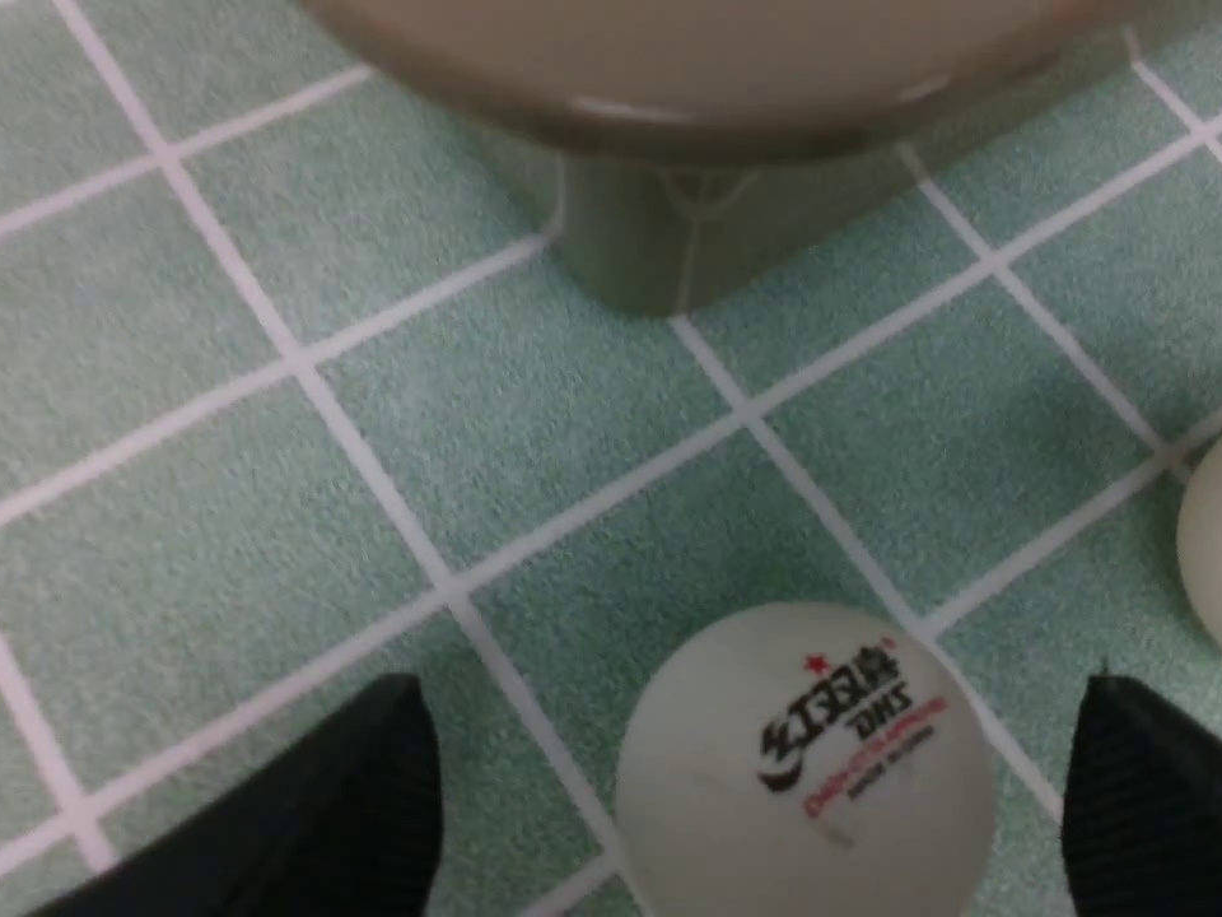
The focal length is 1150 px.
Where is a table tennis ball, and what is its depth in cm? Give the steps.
Position in the image: (803, 797)
Edges: (619, 760), (992, 760)
Apparent size = 992 − 619 = 373 px
Real size ≈ 3.7 cm
Depth = focal length × real size / apparent size = 1150 × 3.7 / 373 = 11.4 cm
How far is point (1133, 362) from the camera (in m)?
0.175
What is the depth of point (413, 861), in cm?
10.9
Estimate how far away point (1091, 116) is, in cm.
19.3
